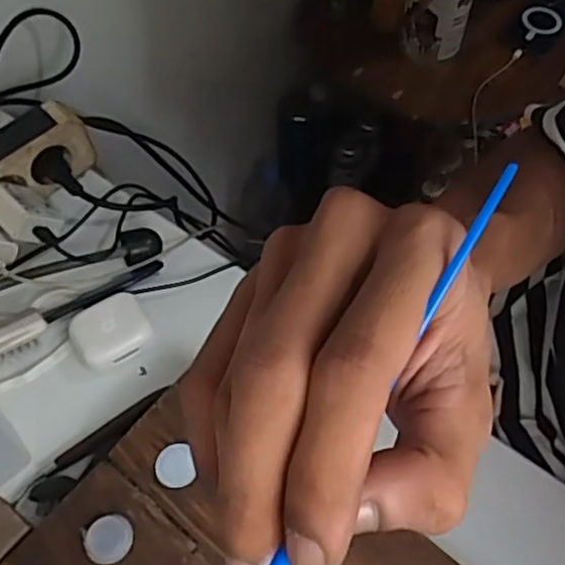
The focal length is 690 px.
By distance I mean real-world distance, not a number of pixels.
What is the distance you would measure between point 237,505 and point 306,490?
18 mm

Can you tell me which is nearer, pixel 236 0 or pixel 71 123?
pixel 71 123

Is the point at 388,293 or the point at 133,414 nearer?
the point at 388,293

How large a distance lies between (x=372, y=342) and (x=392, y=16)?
2.962 ft

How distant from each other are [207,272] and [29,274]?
0.440 feet

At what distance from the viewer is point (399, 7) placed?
0.937 meters

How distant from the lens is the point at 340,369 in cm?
15.6

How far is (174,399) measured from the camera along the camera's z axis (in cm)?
47.1

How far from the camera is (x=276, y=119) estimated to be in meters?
1.139

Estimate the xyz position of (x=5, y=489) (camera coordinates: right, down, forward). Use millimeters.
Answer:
(-185, 139, 481)

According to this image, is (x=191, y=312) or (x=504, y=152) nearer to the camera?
(x=504, y=152)

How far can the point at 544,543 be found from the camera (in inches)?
18.40

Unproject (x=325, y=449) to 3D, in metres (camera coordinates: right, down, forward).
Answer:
(0.010, 0.038, 0.156)

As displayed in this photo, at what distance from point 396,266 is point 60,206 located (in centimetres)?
47.7

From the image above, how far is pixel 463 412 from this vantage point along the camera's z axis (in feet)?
0.630

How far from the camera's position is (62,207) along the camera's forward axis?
59.2cm

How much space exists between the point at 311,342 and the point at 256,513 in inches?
1.64

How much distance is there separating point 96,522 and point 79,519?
1.2 centimetres

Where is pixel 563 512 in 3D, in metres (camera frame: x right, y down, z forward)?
(0.194, 0.158, 0.471)

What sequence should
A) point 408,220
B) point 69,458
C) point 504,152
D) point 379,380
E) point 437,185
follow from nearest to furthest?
point 379,380 → point 408,220 → point 504,152 → point 69,458 → point 437,185

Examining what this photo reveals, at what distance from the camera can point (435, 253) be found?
6.81 inches

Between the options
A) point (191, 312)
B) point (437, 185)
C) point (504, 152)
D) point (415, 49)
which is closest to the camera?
point (504, 152)

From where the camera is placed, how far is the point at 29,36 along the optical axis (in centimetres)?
67.7
